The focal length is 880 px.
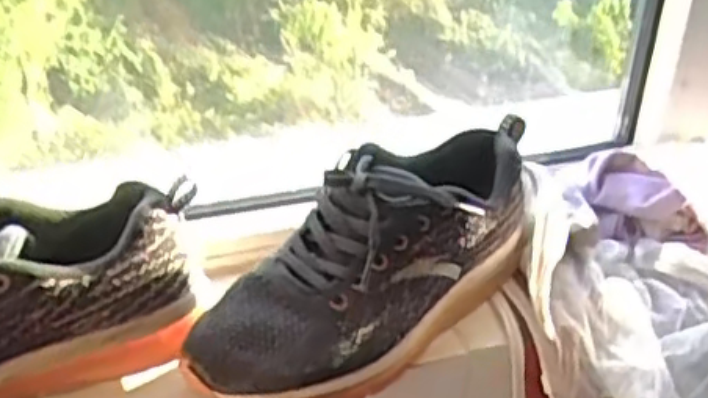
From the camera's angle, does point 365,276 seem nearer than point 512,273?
Yes

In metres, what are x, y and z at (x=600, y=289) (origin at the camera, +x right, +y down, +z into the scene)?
(0.154, 0.057, 0.543)

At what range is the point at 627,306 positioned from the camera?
1.773 feet

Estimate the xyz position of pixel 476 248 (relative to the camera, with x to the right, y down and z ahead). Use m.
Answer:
(0.073, 0.030, 0.519)

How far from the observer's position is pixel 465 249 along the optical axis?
1.682 feet

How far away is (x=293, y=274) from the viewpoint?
1.595 ft

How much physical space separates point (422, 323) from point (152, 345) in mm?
155

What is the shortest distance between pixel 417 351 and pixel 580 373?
0.103m

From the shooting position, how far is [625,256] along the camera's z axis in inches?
22.36

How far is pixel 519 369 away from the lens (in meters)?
0.537

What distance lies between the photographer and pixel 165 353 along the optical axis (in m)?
0.499

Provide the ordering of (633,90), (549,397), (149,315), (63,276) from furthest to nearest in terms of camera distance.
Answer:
1. (633,90)
2. (549,397)
3. (149,315)
4. (63,276)

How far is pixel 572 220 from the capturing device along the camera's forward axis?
0.574m

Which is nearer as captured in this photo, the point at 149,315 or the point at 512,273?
the point at 149,315

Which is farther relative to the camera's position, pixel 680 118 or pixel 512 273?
pixel 680 118

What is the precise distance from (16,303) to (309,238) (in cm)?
15.9

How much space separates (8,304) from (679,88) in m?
0.483

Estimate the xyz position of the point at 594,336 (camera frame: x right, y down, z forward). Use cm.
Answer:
(14.8, 8.5, 53.3)

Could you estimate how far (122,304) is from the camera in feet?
1.515

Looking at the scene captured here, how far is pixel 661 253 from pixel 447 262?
16.5 centimetres

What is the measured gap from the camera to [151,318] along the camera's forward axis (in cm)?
48.5

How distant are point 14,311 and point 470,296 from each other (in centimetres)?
26.1

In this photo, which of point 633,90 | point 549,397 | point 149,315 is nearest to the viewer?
point 149,315
